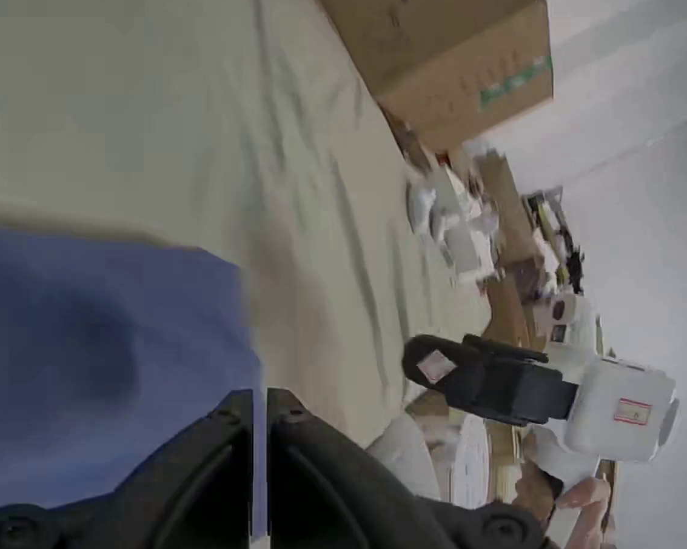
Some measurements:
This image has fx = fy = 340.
Q: What's the distance to the folded blue shirt @ (29, 352) from the camera position, in inches? Roughly is fine. Tell me briefly.
A: Around 4 in.
Q: What's the distance to the spot at pixel (177, 156) from the camera position, in inches? Roughly is fine. Tell me briefly.
A: Around 9 in.
Q: What's the distance to the spot at pixel (520, 201) from the camera position, in inches? Roughly is fine. Tell me briefly.
A: Around 68 in.
